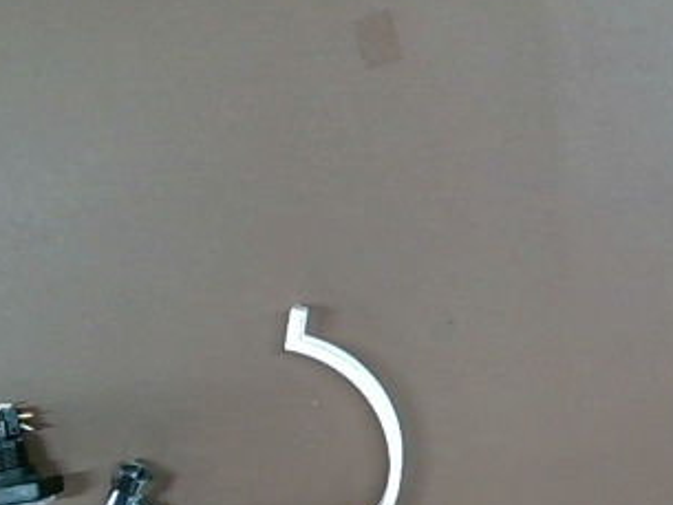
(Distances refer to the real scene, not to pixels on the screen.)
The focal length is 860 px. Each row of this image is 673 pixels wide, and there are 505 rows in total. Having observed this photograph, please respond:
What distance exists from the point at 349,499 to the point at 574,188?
0.804ft

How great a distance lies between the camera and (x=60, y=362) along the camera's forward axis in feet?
1.845

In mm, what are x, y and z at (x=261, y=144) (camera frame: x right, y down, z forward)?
(-43, -64, 542)

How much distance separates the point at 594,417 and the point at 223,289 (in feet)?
0.816

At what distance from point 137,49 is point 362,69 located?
0.438 feet

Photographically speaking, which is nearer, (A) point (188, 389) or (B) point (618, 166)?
(B) point (618, 166)

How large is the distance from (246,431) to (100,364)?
3.93 inches

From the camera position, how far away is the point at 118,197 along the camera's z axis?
553mm

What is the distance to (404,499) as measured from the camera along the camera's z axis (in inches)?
21.37

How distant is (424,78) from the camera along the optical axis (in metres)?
0.529

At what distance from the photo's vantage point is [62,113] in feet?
1.817

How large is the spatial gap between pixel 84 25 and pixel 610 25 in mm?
311

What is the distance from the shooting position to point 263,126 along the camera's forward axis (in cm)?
54.1

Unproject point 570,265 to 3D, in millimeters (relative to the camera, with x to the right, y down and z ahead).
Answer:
(146, 8, 525)

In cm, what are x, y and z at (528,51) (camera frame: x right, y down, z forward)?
(11.6, -12.0, 52.2)

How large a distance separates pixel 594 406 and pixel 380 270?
0.533 ft

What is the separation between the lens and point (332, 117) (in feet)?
1.759

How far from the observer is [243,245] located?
546 millimetres

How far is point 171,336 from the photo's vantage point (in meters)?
0.554

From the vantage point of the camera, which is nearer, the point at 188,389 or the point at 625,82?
the point at 625,82
